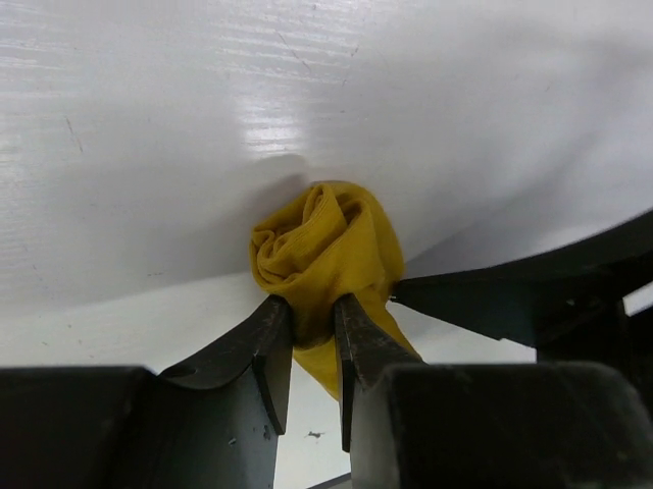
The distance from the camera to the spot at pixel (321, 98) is 0.13 m.
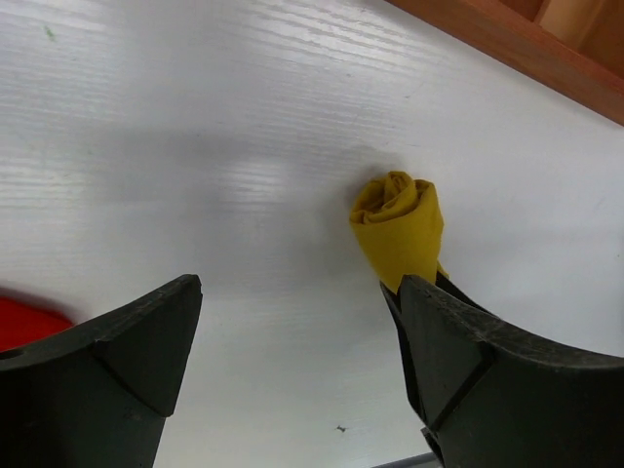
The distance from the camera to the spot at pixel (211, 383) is 0.25 m.
